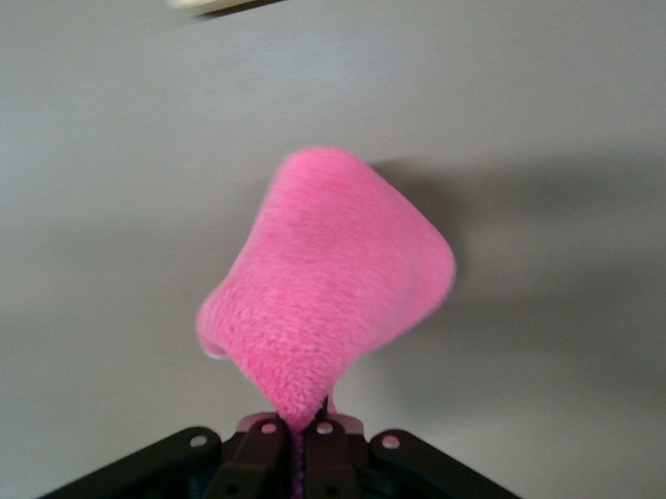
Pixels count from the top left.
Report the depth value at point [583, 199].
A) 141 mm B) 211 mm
B

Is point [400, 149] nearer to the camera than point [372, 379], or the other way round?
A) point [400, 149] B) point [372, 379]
A

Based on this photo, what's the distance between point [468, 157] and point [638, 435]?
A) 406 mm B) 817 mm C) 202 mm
C

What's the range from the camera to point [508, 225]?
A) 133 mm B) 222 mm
B

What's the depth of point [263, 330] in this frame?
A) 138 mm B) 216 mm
A

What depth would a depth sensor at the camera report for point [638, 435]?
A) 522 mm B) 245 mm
B

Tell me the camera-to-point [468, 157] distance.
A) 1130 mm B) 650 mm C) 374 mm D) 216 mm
D

